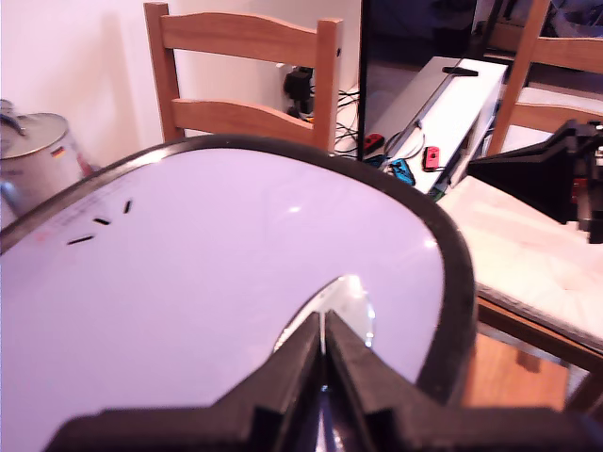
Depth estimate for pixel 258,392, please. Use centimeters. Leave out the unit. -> 8.4
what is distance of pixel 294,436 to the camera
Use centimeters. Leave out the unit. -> 8.3
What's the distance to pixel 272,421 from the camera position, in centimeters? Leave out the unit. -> 6.7
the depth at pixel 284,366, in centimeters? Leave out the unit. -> 9.5
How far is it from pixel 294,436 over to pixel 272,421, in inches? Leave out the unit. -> 0.8
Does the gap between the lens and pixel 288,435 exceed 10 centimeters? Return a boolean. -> false
